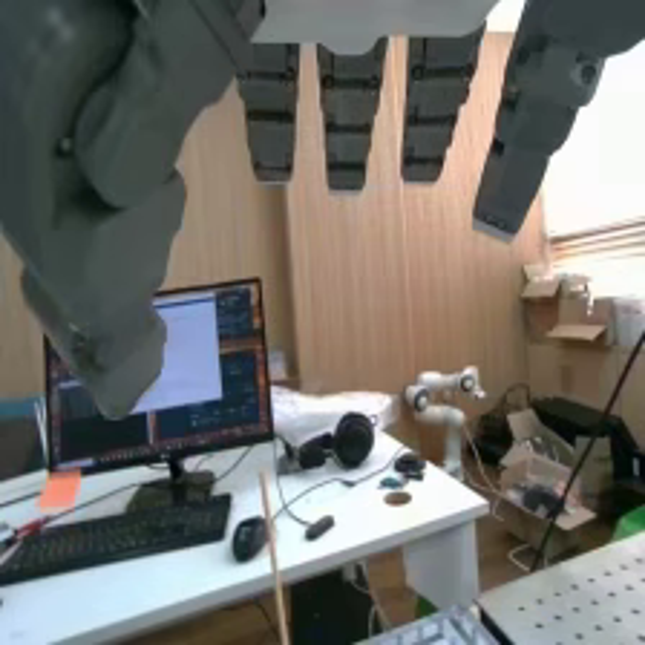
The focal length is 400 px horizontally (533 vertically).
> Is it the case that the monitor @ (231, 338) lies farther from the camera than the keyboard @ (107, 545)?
yes
